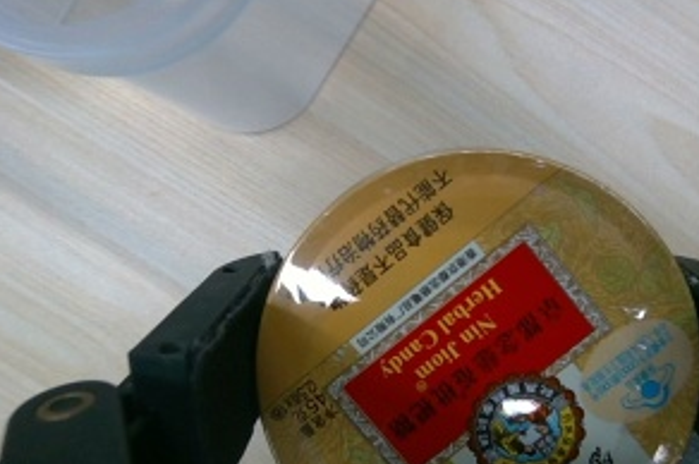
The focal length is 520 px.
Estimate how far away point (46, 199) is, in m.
0.193
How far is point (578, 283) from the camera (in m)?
0.069
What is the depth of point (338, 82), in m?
0.193
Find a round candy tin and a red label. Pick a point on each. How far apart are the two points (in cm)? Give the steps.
Round candy tin: pixel (482, 367), depth ~ 6.9 cm
Red label: pixel (503, 331), depth ~ 6.9 cm
Difference across the image ~ 0.6 cm
Depth difference = 6.9 - 6.9 = 0.0 cm
Straight-line distance = sqrt(difference across the image**2 + depth difference**2) = sqrt(0.6**2 + 0.0**2) = 0.6 cm
